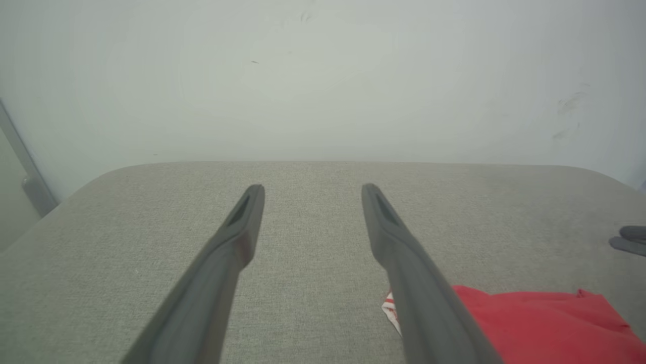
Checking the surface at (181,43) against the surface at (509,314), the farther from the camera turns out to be the surface at (181,43).
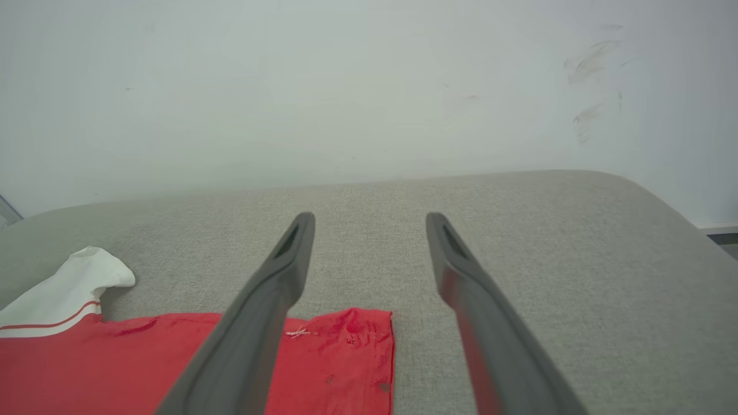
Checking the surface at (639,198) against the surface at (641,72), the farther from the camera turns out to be the surface at (641,72).
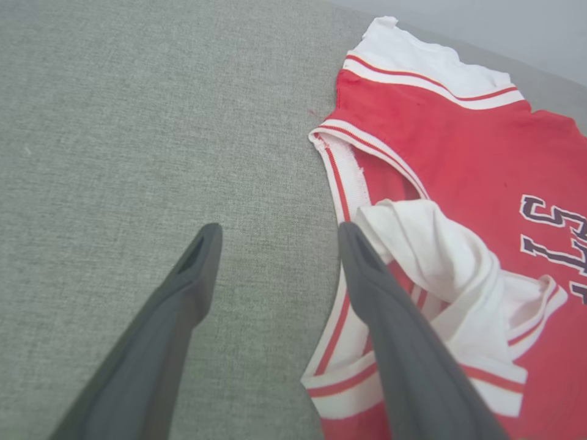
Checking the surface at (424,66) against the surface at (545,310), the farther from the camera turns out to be the surface at (424,66).
